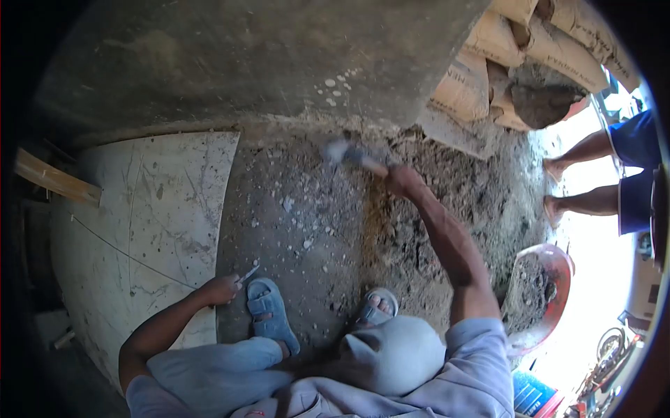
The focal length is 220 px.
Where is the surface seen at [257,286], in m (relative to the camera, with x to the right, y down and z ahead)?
(-0.233, 0.192, 0.545)

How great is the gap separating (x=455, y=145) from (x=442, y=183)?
13.2 centimetres

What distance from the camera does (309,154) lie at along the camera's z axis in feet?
1.981

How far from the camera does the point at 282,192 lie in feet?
1.980

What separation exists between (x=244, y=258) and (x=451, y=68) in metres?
0.739

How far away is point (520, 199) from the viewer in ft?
2.002

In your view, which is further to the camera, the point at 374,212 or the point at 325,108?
the point at 374,212

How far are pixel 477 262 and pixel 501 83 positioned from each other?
0.506 meters

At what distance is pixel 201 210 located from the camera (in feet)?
1.823

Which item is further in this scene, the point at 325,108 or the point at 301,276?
the point at 301,276

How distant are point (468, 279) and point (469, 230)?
377 millimetres

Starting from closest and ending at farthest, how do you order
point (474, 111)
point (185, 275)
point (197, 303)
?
point (197, 303), point (474, 111), point (185, 275)

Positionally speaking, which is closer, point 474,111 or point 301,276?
point 474,111

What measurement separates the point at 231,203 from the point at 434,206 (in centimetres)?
55.4

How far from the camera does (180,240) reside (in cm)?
55.3

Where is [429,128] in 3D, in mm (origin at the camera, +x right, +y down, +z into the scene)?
(221, -226, 474)

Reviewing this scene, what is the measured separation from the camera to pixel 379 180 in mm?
599

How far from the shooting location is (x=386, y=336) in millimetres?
218

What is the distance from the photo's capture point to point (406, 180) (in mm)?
467

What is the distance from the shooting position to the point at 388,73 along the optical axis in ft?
0.829

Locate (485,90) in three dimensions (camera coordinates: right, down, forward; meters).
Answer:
(0.344, -0.305, 0.356)

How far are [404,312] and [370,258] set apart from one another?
20.5cm

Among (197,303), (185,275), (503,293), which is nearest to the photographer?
(197,303)
